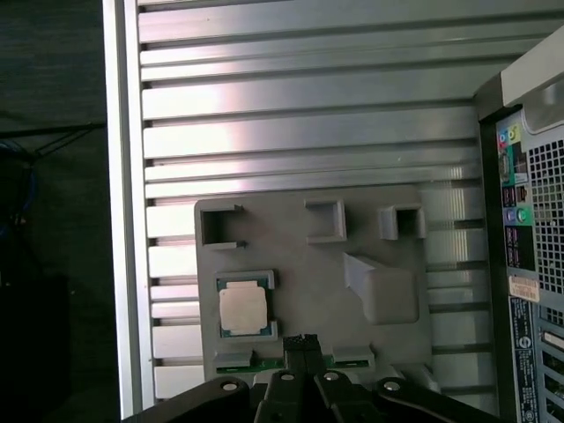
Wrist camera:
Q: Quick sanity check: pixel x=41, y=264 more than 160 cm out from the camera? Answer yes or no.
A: no
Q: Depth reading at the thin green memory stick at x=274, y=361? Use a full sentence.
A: Judging by eye, the thin green memory stick at x=274, y=361 is 33.0 cm from the camera.
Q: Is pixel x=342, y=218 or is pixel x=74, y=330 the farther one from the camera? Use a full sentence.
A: Given pixel x=342, y=218 and pixel x=74, y=330, the farther one from the lens is pixel x=74, y=330.
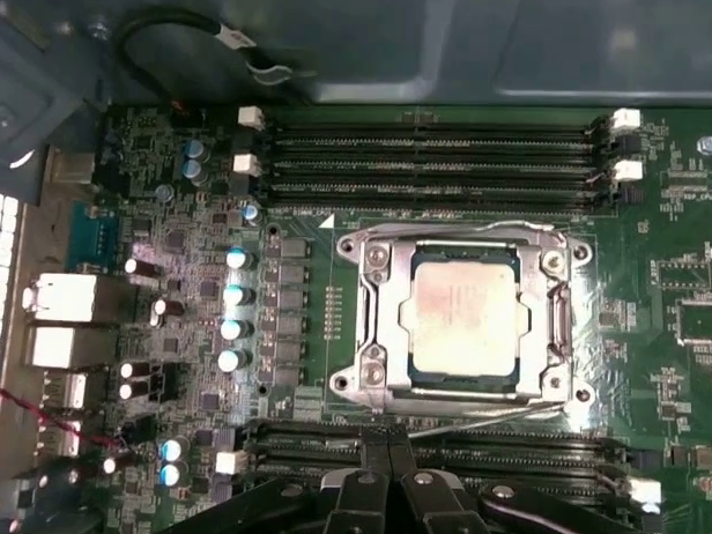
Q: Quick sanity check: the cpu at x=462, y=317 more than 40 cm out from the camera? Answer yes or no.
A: no
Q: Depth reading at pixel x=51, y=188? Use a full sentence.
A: Judging by eye, pixel x=51, y=188 is 17.7 cm from the camera.
